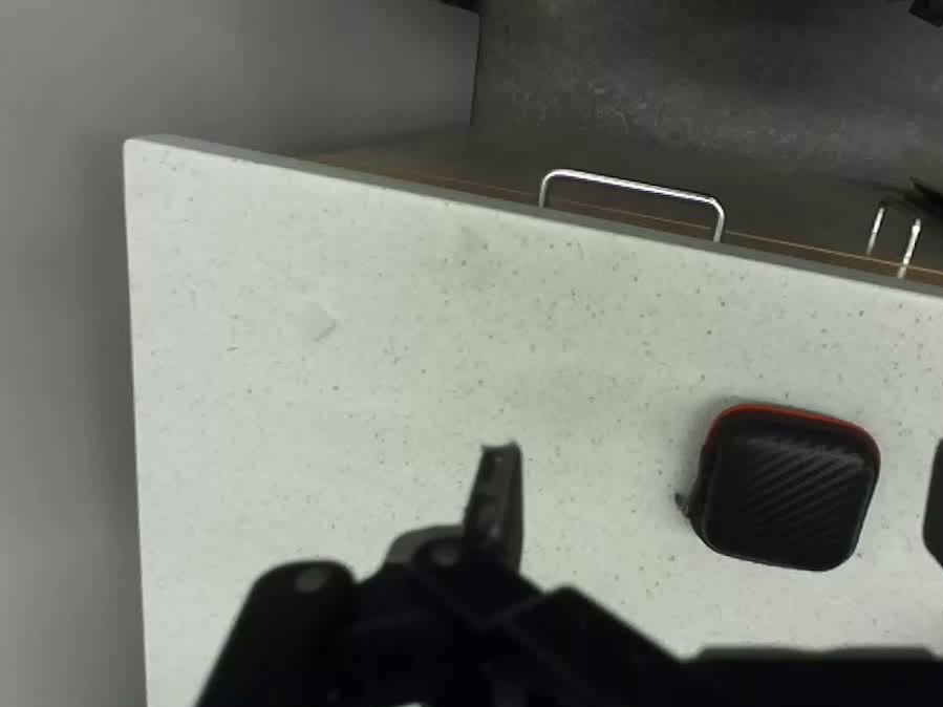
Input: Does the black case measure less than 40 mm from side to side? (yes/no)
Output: no
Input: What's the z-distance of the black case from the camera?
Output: Depth: 336 mm.
